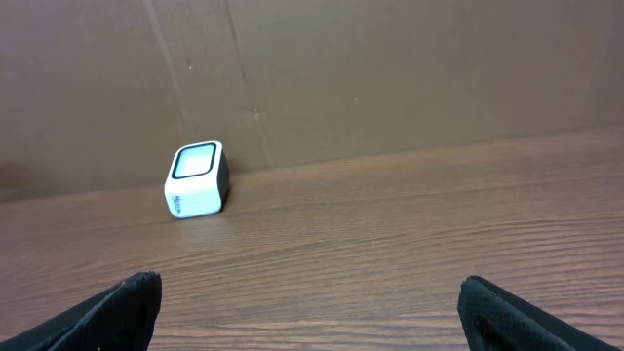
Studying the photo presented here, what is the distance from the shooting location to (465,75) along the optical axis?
0.538 meters

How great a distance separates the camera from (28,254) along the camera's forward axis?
0.511m

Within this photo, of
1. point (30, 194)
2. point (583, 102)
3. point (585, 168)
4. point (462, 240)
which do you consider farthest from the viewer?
point (30, 194)

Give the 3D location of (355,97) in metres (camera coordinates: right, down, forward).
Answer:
(0.084, -0.140, 0.574)

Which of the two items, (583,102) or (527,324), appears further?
(583,102)

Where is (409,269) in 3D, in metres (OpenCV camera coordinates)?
(0.108, 0.103, 0.339)

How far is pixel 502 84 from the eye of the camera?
53.7 cm

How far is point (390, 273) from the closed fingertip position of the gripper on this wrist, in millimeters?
270

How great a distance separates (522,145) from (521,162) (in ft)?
0.225

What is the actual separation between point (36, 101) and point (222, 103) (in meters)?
0.402

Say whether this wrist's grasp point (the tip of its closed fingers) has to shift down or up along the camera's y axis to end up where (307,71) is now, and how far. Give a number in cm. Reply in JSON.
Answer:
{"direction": "up", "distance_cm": 21.8}

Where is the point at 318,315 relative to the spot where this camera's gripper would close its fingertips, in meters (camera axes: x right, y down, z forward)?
(0.009, 0.103, 0.212)

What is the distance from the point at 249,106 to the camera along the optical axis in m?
0.604

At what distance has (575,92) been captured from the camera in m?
0.530

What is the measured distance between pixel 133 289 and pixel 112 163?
727mm

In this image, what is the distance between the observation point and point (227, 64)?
1.883 ft

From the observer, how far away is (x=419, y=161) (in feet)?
1.851

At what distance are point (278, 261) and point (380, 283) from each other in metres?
0.128

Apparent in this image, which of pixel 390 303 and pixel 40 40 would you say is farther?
pixel 40 40

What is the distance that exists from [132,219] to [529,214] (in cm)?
61.2

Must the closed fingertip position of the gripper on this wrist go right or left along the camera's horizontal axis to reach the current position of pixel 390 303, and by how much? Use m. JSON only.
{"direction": "right", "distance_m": 0.079}

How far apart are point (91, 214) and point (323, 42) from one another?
547 mm

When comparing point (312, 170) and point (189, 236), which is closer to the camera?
point (189, 236)

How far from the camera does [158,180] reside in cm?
70.0

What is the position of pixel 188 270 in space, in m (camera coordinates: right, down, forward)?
(-0.155, 0.124, 0.404)

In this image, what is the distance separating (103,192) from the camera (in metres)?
0.702

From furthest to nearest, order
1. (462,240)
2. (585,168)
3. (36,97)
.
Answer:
(36,97) → (585,168) → (462,240)
